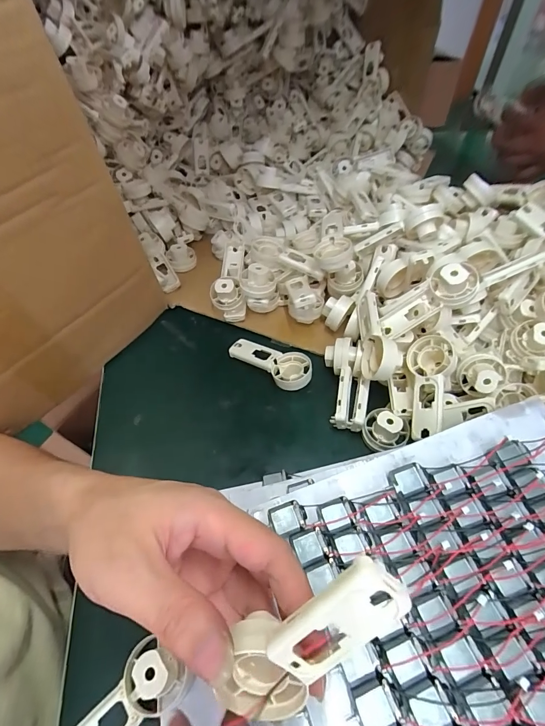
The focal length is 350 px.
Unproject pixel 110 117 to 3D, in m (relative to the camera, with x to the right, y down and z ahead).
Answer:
(-0.230, -0.348, 0.496)

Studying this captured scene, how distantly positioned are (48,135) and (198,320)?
22.1 centimetres

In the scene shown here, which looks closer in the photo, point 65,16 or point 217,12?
point 65,16

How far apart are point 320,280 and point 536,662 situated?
35.2 centimetres

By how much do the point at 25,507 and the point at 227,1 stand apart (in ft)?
2.489

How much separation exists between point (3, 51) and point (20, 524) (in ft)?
0.937

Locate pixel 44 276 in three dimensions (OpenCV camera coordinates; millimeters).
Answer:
(-187, -71, 288)

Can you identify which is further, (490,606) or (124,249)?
(124,249)

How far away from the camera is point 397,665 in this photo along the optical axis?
0.604 ft

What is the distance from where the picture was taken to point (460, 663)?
18.1 centimetres

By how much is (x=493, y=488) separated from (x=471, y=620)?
0.247 feet

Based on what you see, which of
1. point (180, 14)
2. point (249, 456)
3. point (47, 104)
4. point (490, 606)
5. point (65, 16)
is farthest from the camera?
point (180, 14)

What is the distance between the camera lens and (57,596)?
35.0cm

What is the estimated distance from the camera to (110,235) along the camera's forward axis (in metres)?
0.312

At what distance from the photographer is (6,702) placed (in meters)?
0.231

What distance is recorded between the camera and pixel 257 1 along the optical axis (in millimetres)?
570

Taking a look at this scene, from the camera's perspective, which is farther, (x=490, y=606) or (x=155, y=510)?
(x=490, y=606)

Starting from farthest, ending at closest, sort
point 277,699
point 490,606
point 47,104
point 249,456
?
point 249,456 → point 47,104 → point 490,606 → point 277,699

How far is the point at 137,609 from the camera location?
0.147m

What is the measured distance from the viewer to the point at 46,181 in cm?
25.5

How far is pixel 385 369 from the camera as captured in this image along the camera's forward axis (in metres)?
0.300

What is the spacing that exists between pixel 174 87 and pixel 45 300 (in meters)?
0.486

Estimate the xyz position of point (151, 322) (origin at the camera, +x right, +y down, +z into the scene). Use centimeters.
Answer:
(-14.5, -4.8, 41.8)
